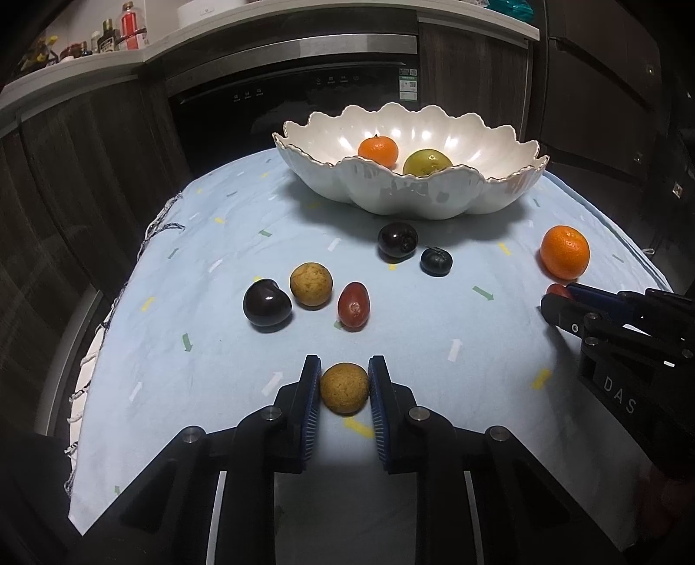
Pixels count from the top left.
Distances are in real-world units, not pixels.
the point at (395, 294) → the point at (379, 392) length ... 0.08 meters
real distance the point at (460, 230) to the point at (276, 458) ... 0.21 meters
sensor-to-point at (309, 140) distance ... 0.28 meters
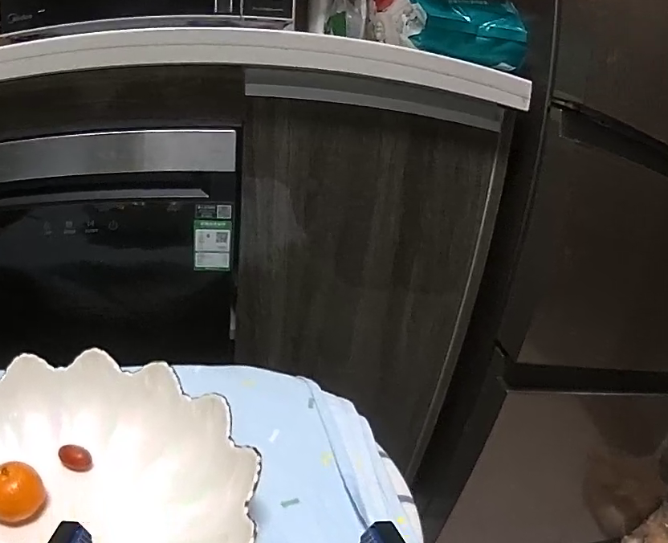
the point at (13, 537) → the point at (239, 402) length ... 0.23 meters
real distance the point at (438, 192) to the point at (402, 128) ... 0.09 meters
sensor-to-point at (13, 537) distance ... 0.25 meters
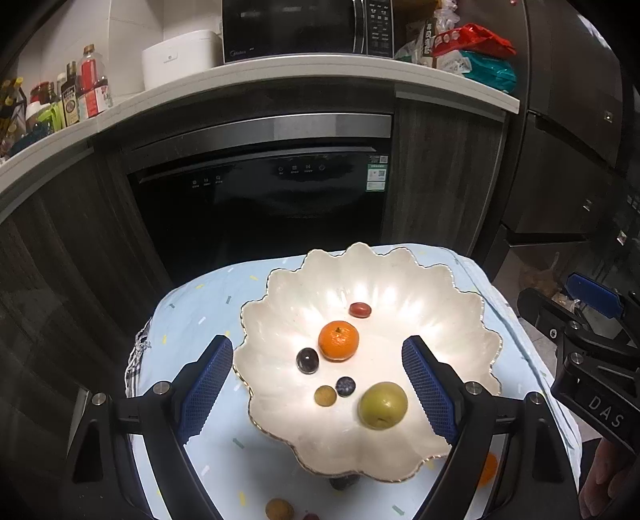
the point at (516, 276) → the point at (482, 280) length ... 0.44 meters
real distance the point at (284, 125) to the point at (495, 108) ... 0.50 meters
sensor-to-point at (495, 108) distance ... 0.36 meters
